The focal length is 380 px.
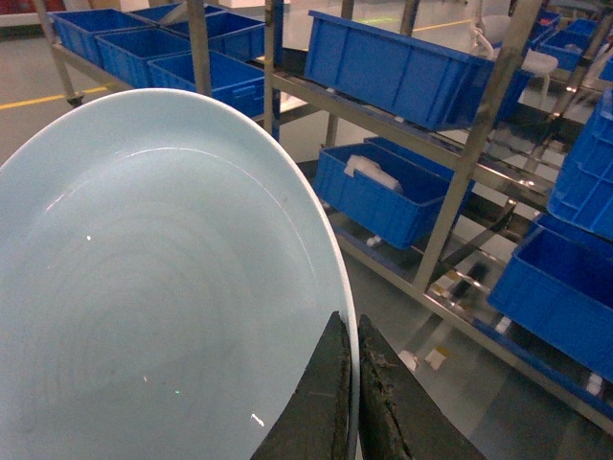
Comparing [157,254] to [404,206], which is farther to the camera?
[404,206]

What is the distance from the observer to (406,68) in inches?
35.91

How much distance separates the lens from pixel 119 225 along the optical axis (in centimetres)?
14.4

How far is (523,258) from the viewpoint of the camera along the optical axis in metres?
1.106

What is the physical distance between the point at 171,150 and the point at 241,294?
0.199ft

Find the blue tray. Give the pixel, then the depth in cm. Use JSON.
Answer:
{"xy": [376, 198], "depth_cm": 121.0}

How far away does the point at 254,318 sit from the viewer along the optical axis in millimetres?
118

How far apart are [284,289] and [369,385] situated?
0.045 m

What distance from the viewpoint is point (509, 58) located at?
27.69 inches

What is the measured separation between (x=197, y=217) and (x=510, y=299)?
1085mm

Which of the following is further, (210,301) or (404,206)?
(404,206)

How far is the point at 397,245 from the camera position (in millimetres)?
1214

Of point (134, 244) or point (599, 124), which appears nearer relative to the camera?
point (134, 244)

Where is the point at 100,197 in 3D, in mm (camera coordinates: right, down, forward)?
(-81, -16, 146)

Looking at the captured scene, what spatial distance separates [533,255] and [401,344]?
1.628 ft

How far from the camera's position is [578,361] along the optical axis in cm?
96.5

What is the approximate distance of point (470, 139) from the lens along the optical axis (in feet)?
2.640

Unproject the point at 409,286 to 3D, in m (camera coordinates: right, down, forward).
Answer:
(0.280, 0.136, 1.095)
